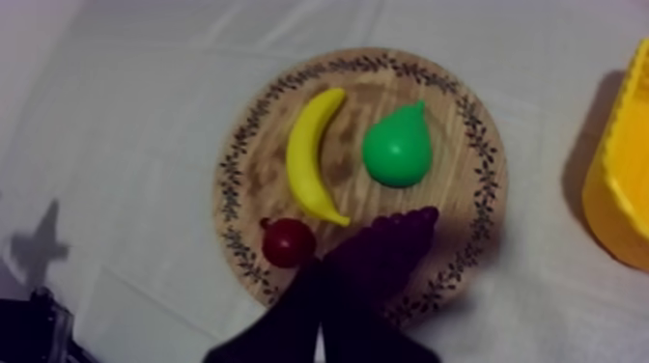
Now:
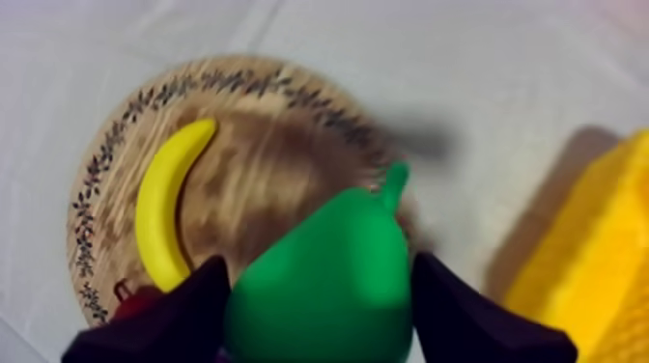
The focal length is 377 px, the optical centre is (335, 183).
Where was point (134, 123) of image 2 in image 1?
[277, 99]
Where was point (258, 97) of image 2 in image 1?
[373, 72]
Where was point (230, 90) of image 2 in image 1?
[352, 70]
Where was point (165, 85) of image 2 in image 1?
[300, 72]
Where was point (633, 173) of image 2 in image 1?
[636, 63]
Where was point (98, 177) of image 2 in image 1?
[244, 141]
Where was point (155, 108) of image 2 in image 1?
[294, 88]
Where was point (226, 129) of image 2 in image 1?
[352, 97]
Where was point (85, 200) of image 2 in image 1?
[232, 159]
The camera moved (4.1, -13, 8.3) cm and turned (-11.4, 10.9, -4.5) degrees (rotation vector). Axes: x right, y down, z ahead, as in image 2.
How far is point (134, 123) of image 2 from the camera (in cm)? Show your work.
Same point in image 1: (277, 99)
Lens distortion: too large to triangulate
Depth by eye ≈ 28.6 cm
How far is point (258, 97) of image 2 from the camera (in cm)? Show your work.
Same point in image 1: (373, 72)
Lens distortion: small
Corrected for the turn = (373, 72) rotated by (11.4, -10.9, 4.5) degrees = (313, -15)
Shift in y = -15 − 97 = -112 px
Pixels from centre = -15 − 183 = -198 px
Depth = (focal length × move down − pixels from centre × move ahead) ÷ shift = (377 × (-13) − (-198) × 8.3) ÷ (-112) = (-4901 − (-1643.4)) ÷ (-112) = -3257.6 ÷ (-112) = 29.1 cm
